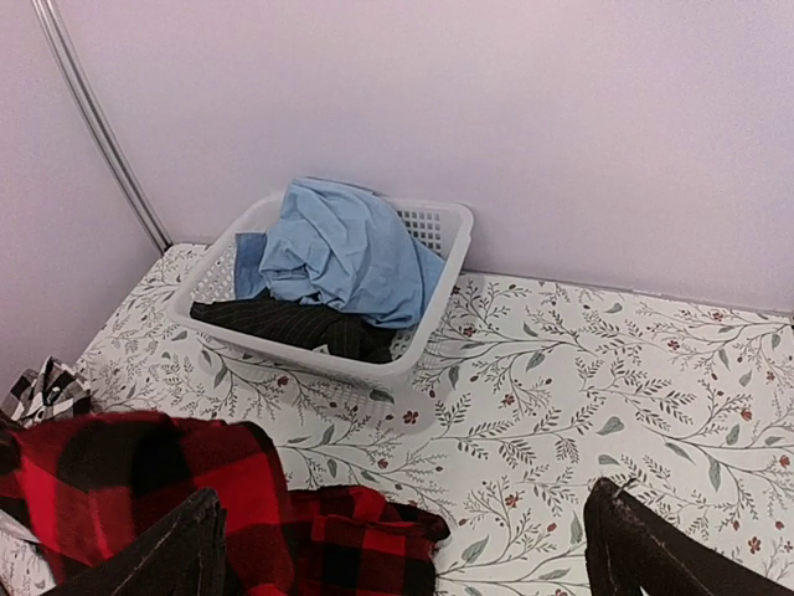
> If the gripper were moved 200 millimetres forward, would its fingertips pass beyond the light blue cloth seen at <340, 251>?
No.
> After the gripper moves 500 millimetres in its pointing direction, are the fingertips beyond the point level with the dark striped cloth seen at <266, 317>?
Yes.
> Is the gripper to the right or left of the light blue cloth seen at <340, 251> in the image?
Right.
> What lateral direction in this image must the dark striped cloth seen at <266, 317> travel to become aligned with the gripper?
Right.
